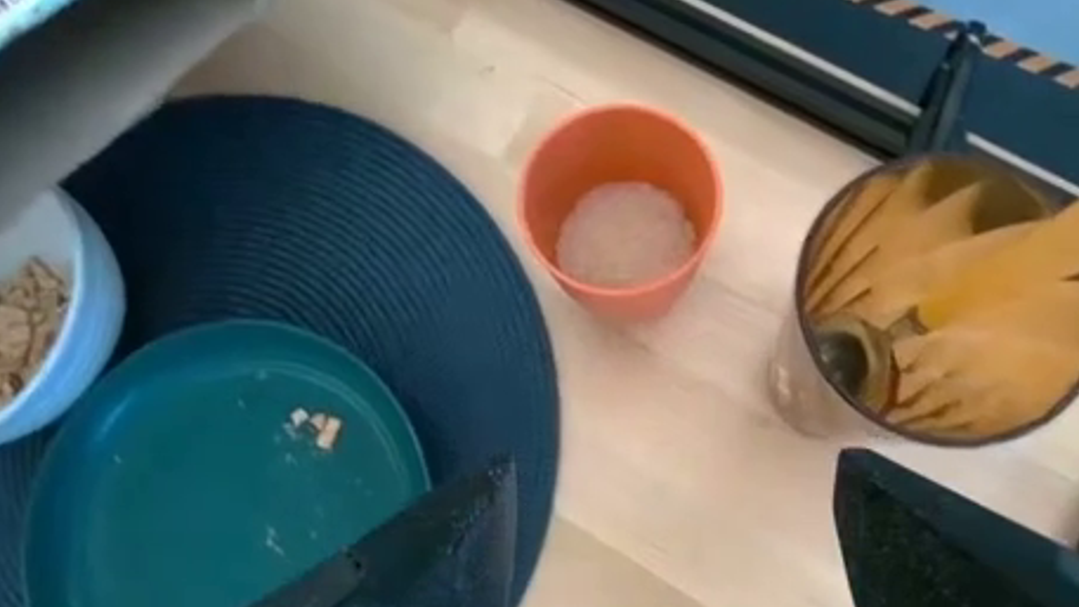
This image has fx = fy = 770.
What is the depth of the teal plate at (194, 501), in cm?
36.3
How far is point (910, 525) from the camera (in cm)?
8.5
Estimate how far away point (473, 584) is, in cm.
8.1
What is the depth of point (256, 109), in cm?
43.4
